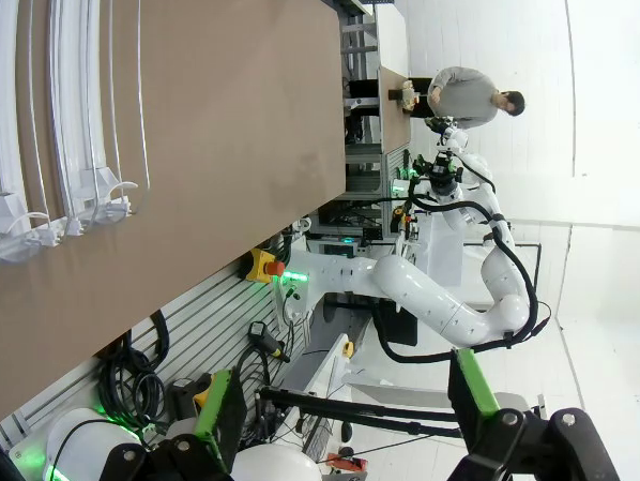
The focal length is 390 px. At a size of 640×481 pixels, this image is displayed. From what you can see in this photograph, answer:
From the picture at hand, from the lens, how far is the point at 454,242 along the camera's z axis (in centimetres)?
315.5

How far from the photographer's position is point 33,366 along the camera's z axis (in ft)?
1.03

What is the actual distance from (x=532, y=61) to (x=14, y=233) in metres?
4.26

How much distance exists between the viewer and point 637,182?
307.7 cm

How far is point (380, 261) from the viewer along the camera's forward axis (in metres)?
1.04

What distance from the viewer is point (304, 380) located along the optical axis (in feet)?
4.13

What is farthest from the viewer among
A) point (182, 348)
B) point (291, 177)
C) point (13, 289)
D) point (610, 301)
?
point (610, 301)

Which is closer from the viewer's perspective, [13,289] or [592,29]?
[13,289]

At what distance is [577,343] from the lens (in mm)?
3205

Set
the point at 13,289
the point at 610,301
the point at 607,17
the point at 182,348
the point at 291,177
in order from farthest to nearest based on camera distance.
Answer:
the point at 610,301 > the point at 607,17 > the point at 291,177 > the point at 182,348 > the point at 13,289

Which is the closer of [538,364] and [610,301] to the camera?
[538,364]

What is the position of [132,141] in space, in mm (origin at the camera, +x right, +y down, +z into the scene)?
(-240, -127, 446)

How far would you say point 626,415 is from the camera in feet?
6.93

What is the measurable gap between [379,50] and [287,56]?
75.58 inches

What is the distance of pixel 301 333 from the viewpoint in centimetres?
135.2

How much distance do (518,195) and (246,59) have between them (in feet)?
12.21

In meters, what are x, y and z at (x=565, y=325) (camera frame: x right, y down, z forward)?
(2.684, 0.902, 3.572)

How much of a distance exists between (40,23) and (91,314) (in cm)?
33.5

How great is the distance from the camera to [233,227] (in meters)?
0.68

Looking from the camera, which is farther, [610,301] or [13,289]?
[610,301]

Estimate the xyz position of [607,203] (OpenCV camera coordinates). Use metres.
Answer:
(3.016, -0.437, 3.283)

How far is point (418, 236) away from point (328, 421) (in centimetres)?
217.3

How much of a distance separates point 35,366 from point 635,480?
2.99 meters
